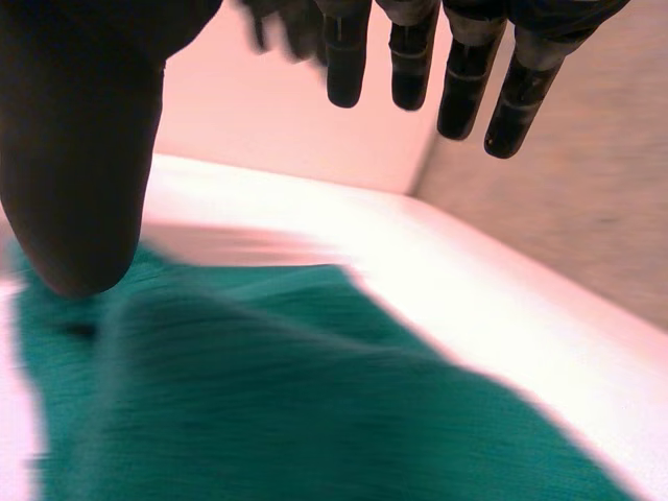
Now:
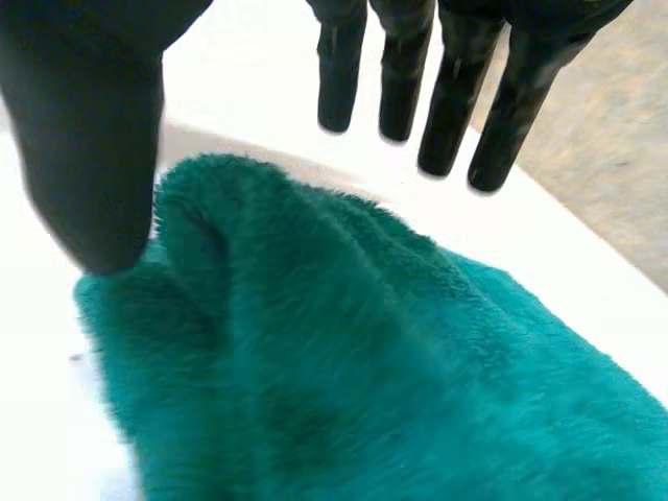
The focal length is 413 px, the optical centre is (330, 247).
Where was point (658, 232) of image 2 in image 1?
out of view
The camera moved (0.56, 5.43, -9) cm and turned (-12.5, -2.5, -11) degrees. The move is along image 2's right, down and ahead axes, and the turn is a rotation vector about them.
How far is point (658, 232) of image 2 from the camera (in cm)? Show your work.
In image 1: out of view, so can't triangulate
Depth by eye ≈ 56.8 cm
